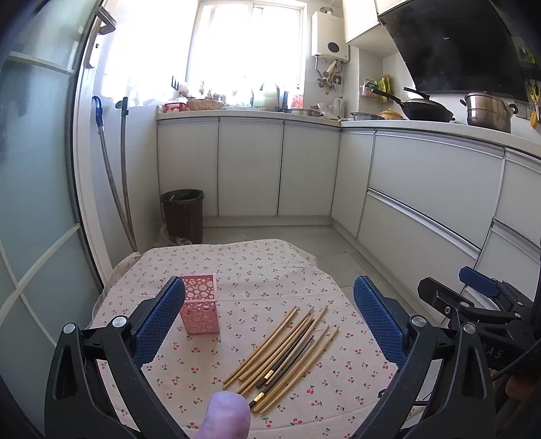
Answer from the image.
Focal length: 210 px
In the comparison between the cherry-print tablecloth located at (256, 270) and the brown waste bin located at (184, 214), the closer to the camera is the cherry-print tablecloth.
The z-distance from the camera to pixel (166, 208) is 104.5 centimetres.
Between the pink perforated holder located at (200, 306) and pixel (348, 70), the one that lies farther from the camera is pixel (348, 70).
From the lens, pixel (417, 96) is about 87.4 centimetres away.
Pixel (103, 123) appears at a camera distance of 51.5 centimetres.
